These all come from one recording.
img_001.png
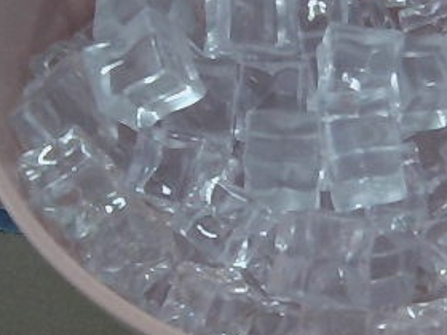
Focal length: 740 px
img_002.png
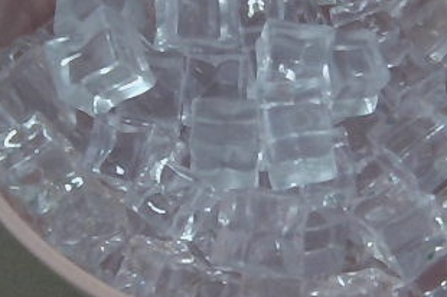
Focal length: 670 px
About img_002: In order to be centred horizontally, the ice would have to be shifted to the right.
